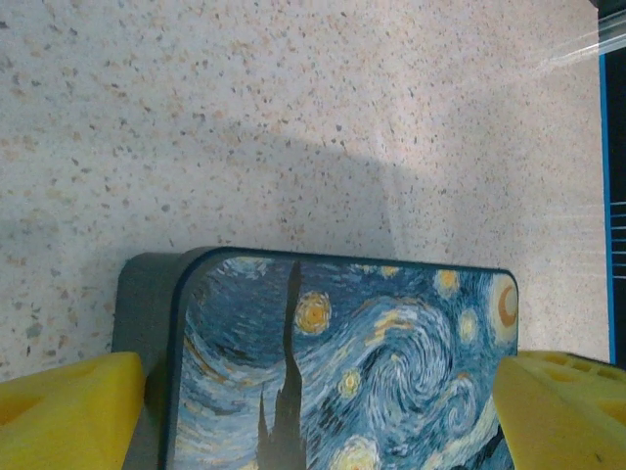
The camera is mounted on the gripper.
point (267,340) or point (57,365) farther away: point (57,365)
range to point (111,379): 8.0 centimetres
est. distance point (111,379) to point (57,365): 7.3 centimetres
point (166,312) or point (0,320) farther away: point (0,320)
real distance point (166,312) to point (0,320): 7.7 centimetres
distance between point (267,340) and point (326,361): 2.2 centimetres
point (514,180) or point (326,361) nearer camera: point (326,361)
